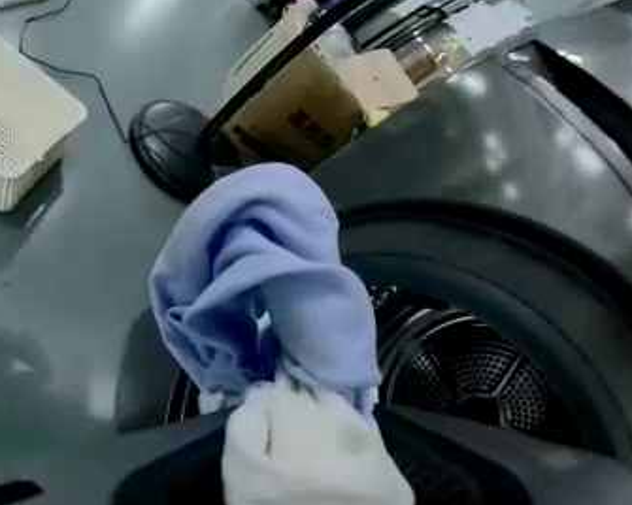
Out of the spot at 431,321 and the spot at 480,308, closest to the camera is the spot at 480,308.
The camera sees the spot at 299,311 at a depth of 9.4 cm.
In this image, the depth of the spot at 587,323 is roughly 10.4 cm.
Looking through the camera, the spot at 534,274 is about 13.0 cm away.
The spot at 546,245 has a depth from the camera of 12.7 cm.
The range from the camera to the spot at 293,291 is 9.5 cm.
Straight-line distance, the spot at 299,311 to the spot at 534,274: 12.9 cm.
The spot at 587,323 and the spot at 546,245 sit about 4.6 cm from each other.
